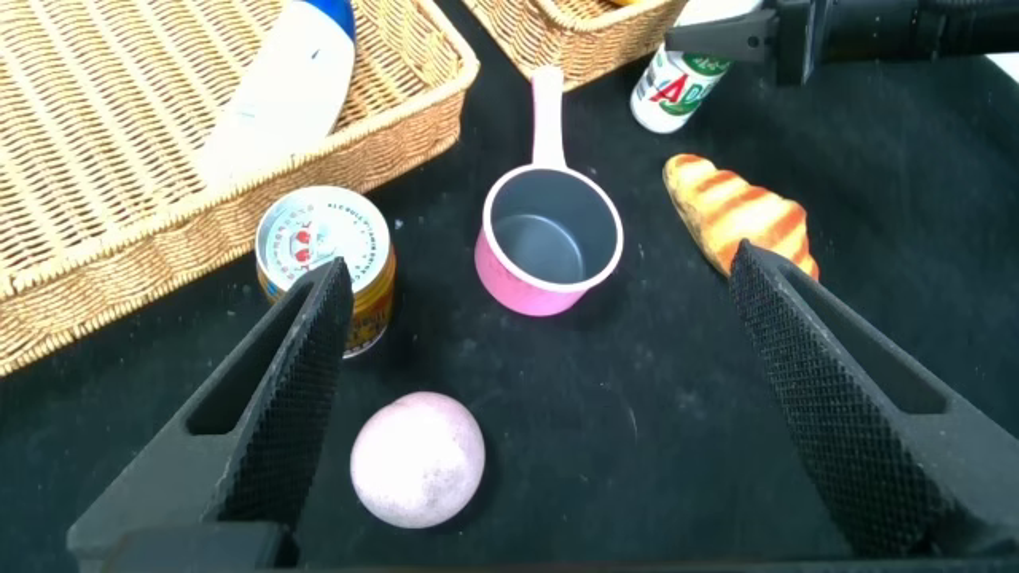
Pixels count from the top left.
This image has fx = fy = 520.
Query: For my lab report, what is the width of the egg (mm)?
Result: approx. 67 mm
Query: What depth does the camera see the can seen at (324,223) at (mm)?
Result: approx. 245 mm
